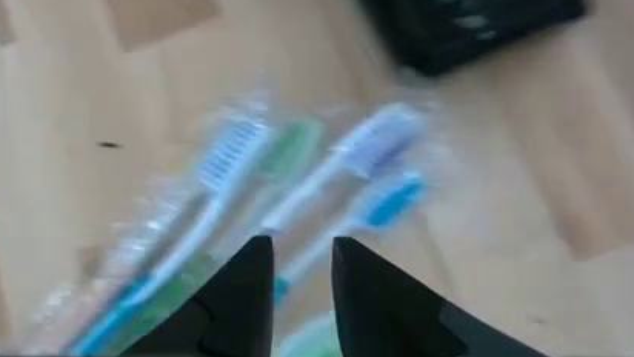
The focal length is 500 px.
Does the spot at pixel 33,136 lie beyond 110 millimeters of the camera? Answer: Yep
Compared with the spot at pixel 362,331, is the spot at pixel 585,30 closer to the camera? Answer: Nope
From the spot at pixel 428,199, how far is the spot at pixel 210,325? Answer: ~145 millimeters
